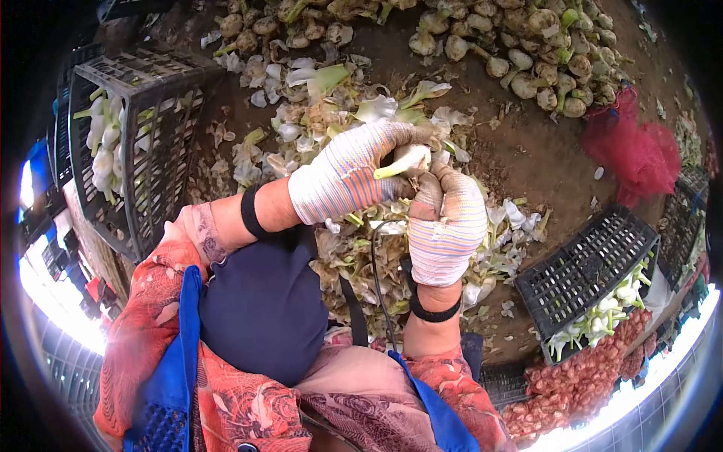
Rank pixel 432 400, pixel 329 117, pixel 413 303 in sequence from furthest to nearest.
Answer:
1. pixel 329 117
2. pixel 413 303
3. pixel 432 400

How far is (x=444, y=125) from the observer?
345 millimetres

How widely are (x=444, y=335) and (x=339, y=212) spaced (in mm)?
215

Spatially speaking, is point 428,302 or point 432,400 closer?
point 432,400

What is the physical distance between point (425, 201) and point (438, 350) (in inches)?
8.58

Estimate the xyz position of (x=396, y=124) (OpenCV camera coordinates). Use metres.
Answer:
(0.022, -0.098, 0.194)

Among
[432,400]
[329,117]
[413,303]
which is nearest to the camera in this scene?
[432,400]

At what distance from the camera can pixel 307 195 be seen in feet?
0.719

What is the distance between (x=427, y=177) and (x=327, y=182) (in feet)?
0.318

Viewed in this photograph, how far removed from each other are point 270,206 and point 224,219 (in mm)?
65

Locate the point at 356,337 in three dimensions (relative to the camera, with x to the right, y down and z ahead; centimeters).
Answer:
(-2.9, 19.5, 39.9)

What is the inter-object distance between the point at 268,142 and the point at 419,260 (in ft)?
1.358

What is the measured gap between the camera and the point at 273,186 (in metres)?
0.229

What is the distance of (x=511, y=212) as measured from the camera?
1.500ft

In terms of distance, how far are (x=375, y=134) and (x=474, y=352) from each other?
1.571 ft

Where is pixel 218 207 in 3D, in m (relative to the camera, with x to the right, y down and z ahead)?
(-0.187, -0.030, 0.235)

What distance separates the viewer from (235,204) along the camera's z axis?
23.4 centimetres

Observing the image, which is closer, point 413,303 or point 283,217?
point 283,217

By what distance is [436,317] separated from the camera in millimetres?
270

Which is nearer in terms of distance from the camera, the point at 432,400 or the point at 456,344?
the point at 432,400

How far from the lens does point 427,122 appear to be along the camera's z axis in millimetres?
379

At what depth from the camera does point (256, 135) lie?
430mm

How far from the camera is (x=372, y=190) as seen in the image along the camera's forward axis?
222 millimetres
